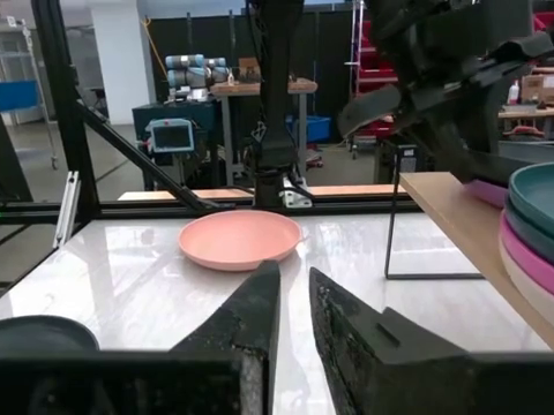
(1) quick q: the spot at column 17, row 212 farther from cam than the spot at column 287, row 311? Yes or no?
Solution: Yes.
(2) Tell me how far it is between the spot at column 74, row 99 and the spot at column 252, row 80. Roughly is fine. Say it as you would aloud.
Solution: Two thousand four hundred nineteen millimetres.
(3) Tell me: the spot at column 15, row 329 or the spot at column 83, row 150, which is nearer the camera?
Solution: The spot at column 15, row 329.
